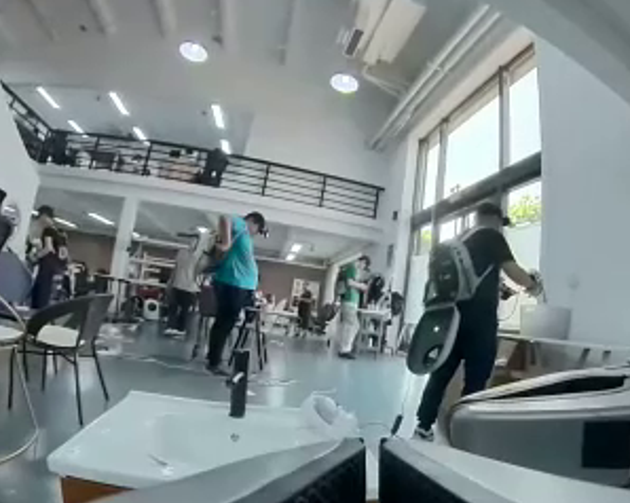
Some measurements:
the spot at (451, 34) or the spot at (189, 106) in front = the spot at (451, 34)
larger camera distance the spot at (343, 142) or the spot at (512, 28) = the spot at (343, 142)
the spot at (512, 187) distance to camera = 335 centimetres
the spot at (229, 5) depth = 466 centimetres
